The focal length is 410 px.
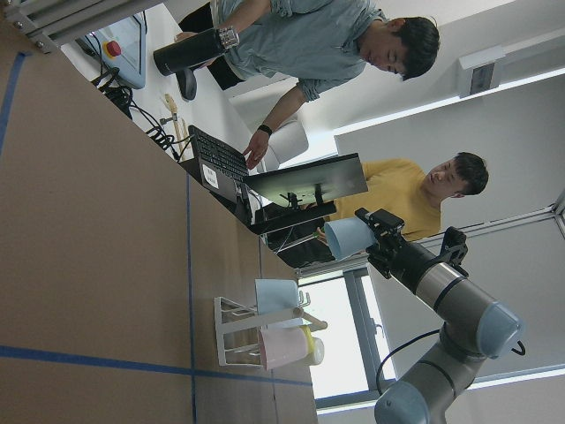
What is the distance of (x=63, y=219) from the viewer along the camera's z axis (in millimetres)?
492

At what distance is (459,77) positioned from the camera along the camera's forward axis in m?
2.499

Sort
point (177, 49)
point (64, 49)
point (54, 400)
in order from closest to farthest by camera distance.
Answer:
point (54, 400), point (64, 49), point (177, 49)

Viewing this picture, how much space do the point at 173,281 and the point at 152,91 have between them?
0.562m

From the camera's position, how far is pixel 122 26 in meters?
0.912

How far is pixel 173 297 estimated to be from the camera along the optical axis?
26.91 inches

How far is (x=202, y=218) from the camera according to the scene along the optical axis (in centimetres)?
87.4

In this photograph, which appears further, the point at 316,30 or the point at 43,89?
the point at 316,30

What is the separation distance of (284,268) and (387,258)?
0.708 meters

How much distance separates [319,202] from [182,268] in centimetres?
68.6

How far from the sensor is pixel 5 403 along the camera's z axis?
366 millimetres

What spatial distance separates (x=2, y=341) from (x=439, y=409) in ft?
1.763

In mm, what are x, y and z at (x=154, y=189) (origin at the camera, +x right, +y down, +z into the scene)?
(-223, -44, 717)

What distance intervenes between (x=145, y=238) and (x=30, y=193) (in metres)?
0.214

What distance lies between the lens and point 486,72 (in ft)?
8.018

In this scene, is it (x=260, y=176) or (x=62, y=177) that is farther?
(x=260, y=176)

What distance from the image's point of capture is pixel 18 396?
381 millimetres

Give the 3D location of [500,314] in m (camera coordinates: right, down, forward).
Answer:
(0.301, 0.139, 0.568)

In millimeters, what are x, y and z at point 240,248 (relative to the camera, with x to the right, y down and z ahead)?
(-108, 88, 1052)

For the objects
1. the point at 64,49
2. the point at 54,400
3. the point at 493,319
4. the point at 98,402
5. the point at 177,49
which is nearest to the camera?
the point at 54,400

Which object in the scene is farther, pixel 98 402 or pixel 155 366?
pixel 155 366

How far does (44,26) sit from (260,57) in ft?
3.837

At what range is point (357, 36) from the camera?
1.443m
